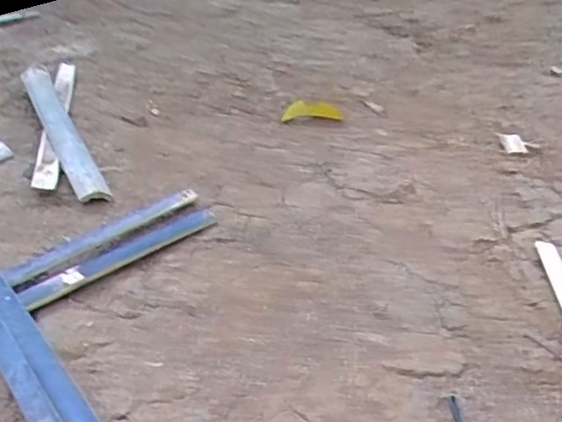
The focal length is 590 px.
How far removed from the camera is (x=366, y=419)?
1.788ft

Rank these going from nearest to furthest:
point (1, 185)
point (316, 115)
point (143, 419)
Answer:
point (143, 419) → point (1, 185) → point (316, 115)

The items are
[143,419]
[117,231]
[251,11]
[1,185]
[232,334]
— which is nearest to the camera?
[143,419]

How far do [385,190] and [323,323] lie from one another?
266 mm

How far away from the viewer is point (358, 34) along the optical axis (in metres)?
1.300

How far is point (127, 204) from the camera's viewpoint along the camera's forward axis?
814 millimetres

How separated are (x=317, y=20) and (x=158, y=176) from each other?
0.707 metres

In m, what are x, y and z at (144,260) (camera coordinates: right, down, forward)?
(-0.165, 0.060, 0.718)

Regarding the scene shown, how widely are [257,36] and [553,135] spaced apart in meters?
0.648

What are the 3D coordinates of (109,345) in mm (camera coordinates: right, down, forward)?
(-177, 139, 614)

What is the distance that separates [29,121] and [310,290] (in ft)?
1.906

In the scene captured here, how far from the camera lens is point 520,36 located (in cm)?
133.5

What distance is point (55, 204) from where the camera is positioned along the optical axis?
2.637ft

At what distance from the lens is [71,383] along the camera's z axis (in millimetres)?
544

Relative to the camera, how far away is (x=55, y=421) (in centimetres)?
50.2

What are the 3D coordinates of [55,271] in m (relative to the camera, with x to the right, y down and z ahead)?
(-0.269, 0.072, 0.708)

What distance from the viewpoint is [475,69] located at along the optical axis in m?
1.188

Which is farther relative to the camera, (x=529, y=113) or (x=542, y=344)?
(x=529, y=113)

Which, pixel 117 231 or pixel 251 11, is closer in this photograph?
pixel 117 231

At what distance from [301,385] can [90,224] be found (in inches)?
14.66

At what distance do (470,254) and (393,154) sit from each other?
253 millimetres

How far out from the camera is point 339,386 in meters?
0.571

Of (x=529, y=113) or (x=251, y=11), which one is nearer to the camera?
(x=529, y=113)
